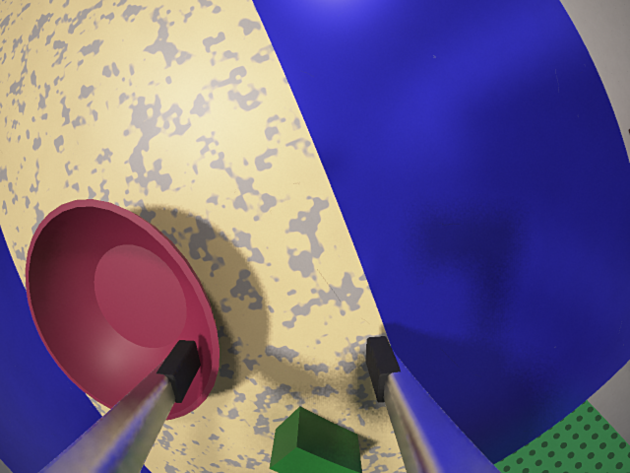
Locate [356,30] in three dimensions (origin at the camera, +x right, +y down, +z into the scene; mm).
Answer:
(19, -93, 122)

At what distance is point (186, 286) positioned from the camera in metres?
0.141

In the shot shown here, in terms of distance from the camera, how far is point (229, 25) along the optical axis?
0.121 metres

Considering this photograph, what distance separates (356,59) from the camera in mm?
125

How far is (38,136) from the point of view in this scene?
5.19 inches

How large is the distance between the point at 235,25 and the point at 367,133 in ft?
0.262

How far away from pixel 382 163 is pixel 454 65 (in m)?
0.060

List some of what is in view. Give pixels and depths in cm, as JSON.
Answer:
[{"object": "block", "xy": [314, 445], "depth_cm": 14.1}, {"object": "bowl", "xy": [116, 302], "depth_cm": 14.8}]

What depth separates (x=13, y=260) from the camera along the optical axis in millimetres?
150

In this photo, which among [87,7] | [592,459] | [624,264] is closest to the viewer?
[87,7]

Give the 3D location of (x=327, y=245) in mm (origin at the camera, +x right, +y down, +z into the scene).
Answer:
(6, 4, 144)

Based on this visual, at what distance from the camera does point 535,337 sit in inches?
6.10

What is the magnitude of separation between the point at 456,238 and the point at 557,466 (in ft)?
1.503

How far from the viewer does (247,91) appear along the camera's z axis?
5.07 inches

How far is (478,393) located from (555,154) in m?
0.147

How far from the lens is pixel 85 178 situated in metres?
0.138

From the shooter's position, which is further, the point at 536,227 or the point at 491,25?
the point at 536,227

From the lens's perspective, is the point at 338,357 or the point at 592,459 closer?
the point at 338,357
